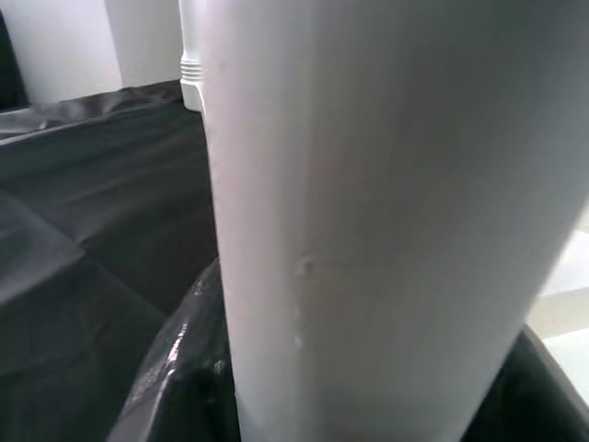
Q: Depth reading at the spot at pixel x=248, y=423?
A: about 0.063 meters
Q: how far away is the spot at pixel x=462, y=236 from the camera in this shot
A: about 0.050 meters
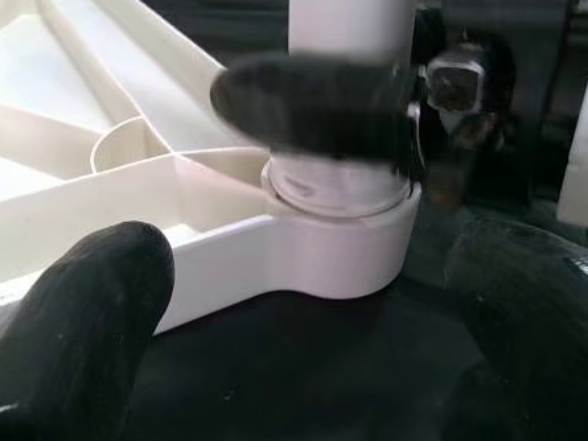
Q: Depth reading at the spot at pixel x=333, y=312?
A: about 0.191 meters
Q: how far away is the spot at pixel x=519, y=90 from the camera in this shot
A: about 0.117 meters
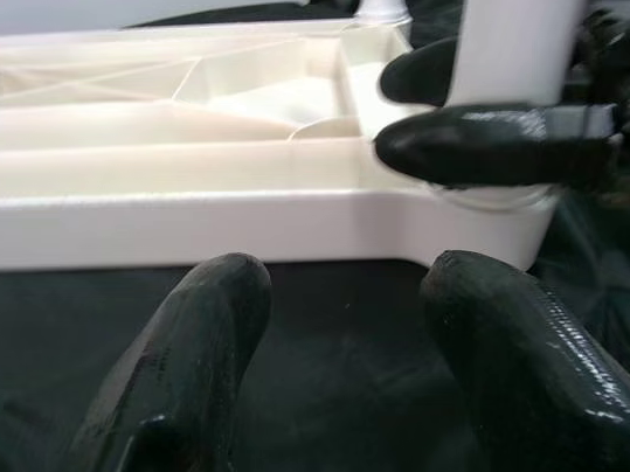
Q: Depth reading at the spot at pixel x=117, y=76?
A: about 0.333 meters
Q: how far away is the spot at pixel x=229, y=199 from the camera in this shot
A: about 0.196 meters
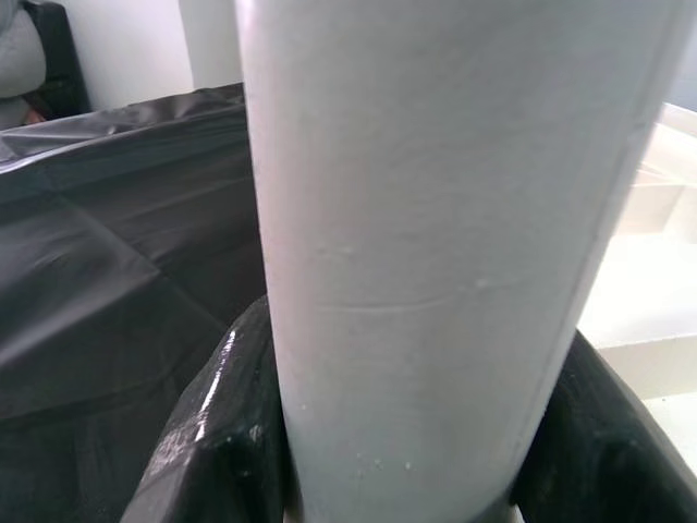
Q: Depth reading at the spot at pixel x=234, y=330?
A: about 0.073 meters
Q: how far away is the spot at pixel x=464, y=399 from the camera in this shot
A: about 0.053 meters
